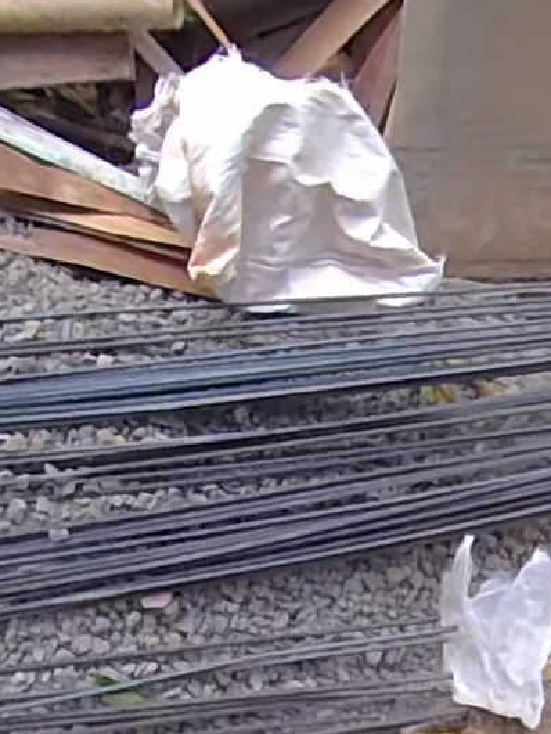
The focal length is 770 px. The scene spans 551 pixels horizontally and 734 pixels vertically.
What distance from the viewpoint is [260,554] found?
1.12 m

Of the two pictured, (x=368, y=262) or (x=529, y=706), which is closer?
(x=529, y=706)

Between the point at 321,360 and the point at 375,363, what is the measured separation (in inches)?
3.22

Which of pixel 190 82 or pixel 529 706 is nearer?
pixel 529 706

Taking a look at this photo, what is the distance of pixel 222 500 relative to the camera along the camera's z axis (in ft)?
3.70

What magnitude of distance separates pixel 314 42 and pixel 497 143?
35.7cm

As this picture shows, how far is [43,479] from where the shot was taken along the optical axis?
3.664 feet

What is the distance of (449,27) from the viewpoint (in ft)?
4.33

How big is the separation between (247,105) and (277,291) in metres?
0.28

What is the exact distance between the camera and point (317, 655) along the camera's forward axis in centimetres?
112.5

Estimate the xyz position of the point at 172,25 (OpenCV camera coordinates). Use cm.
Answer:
(-16.7, -55.0, 128.6)

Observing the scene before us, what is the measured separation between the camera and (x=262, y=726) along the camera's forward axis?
3.601 ft

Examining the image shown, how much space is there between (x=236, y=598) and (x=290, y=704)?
0.17 m

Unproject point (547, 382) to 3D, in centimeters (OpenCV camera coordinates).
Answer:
(43.8, 2.6, 125.4)

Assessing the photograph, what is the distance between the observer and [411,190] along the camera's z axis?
1.37 meters

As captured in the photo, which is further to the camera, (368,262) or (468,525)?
(368,262)

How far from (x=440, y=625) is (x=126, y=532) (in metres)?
0.49

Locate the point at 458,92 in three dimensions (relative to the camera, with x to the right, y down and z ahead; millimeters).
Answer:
(308, -461, 1340)

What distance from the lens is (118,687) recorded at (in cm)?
109.8

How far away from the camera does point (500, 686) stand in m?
1.08

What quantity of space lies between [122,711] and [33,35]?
3.593 ft
